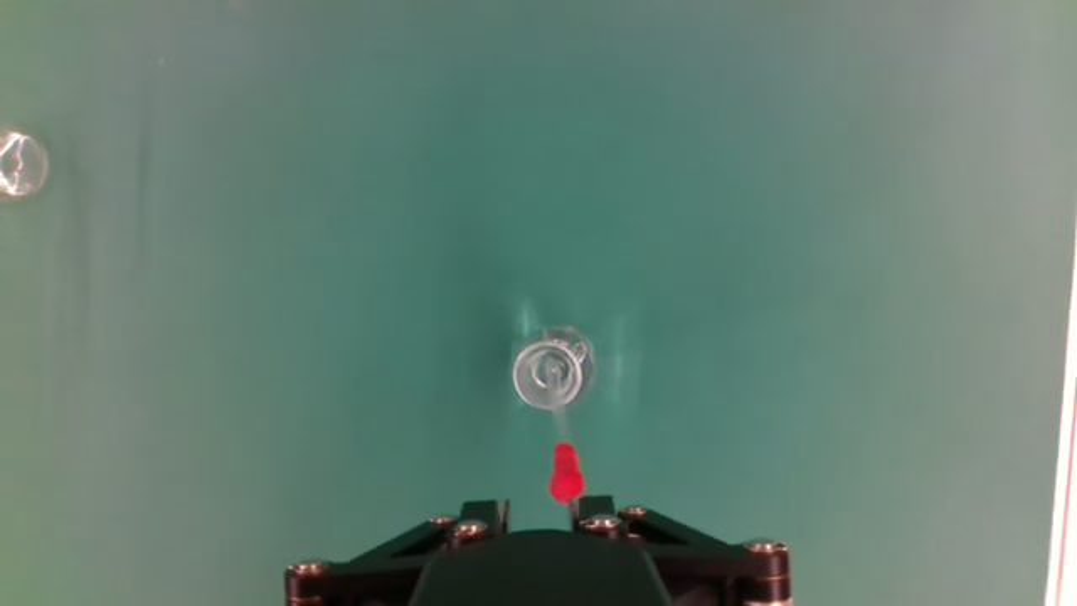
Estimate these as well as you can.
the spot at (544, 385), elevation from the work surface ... 7.1 cm.
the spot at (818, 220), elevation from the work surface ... 0.0 cm.
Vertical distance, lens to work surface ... 47.3 cm.
